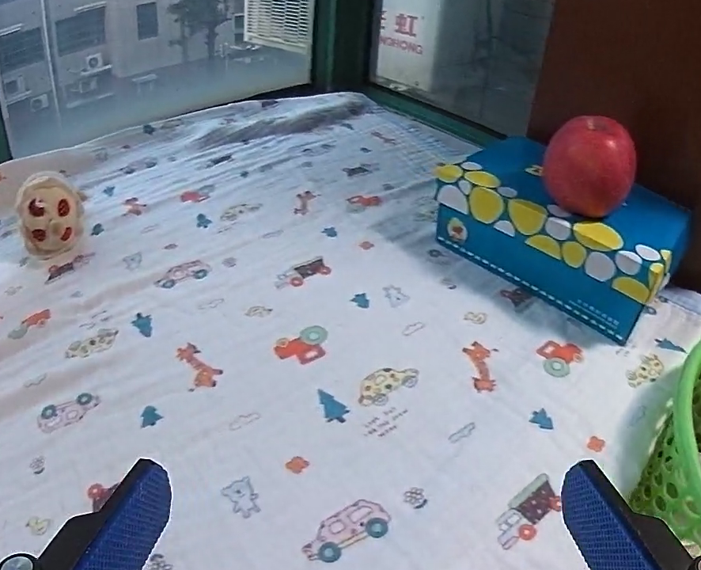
Prompt: Let me know whether the shiny red apple is farther from the camera than 0.25 meters. (yes/no)
(Use "null" if it's out of view.)
Response: Yes.

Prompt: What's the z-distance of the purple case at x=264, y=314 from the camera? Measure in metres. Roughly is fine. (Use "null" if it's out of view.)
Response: null

Prompt: Locate the bed cloth with one point. (Use "null" if it's out of view.)
Response: x=283, y=386

Prompt: Does the point at x=443, y=498 appear deeper in the image than the point at x=232, y=266? (yes/no)
Response: No.

Prompt: The point at x=158, y=250 and the point at x=377, y=450: which of them is farther from the lens?
Response: The point at x=158, y=250.

Prompt: Is there a blue box in view? (yes/no)
Response: Yes.

